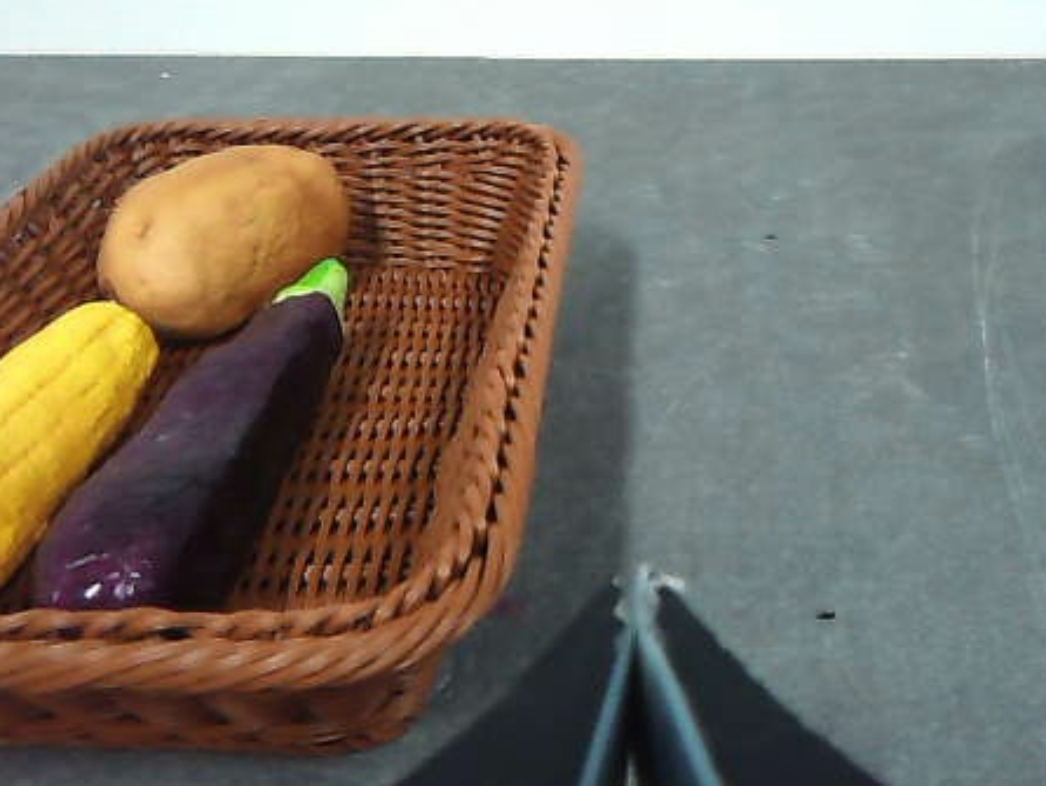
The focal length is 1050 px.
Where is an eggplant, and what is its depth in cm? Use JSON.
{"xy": [155, 531], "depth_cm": 24.5}
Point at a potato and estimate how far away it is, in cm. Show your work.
Position in the image: (231, 226)
Edge pixels: (108, 294), (339, 179)
Apparent span = sqrt((339 - 108)**2 + (294 - 179)**2) = 258 px
Physical span ~ 8.9 cm
Depth = focal length * physical span / apparent span = 1050 * 8.9 / 258 = 36.2 cm
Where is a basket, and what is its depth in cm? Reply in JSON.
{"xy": [385, 554], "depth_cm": 30.3}
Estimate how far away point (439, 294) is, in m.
0.42
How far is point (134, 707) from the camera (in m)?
0.23
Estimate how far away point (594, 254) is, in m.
0.48
